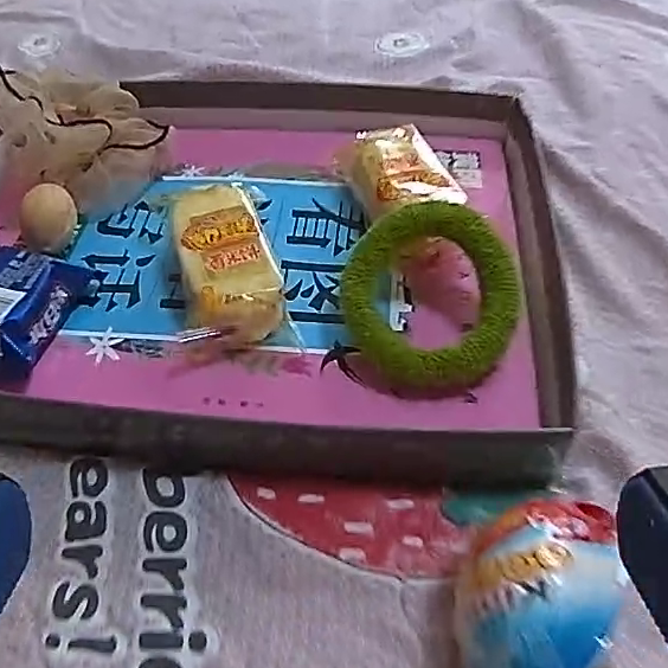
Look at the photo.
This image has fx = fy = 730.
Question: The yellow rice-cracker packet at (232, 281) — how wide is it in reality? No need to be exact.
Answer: 4 centimeters

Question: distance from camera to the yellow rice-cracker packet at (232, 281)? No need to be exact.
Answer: 29 centimeters

